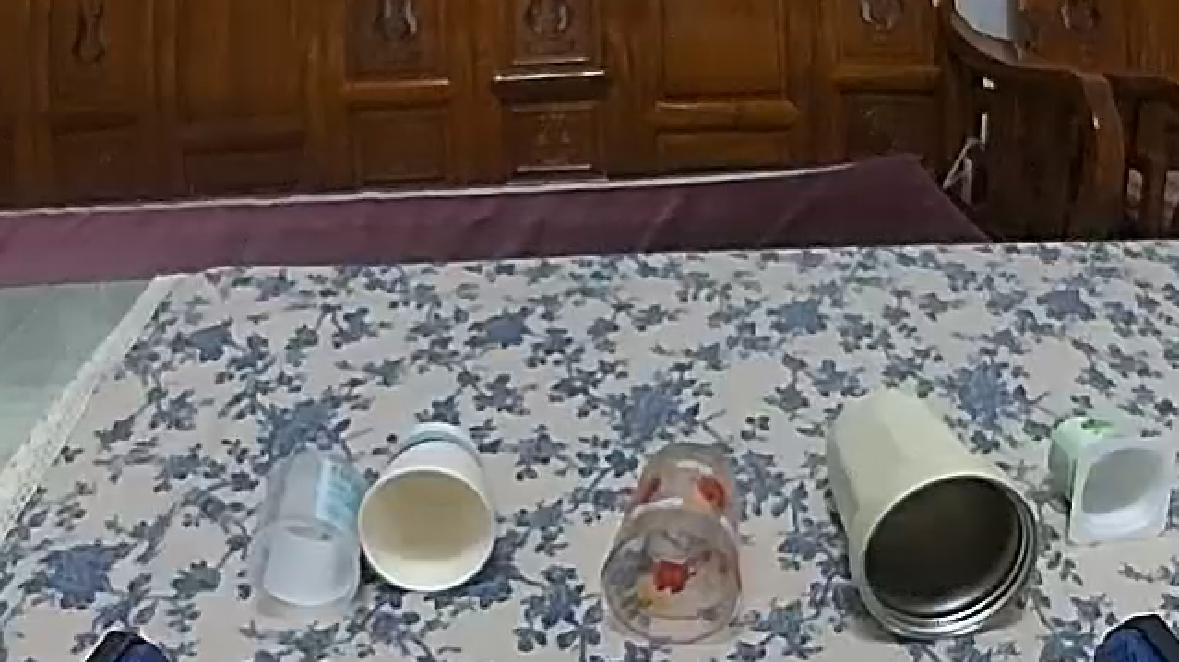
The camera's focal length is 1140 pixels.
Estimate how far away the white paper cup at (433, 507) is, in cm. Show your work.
True size ≈ 6.8 cm
Opposite edges: (360, 507), (493, 507)
Size in the image = 493 - 360 = 133 px
Depth = focal length · true size / size in the image = 1140 · 6.8 / 133 = 58.3 cm
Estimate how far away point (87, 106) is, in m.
1.591
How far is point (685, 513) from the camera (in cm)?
53.5
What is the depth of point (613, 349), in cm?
83.8
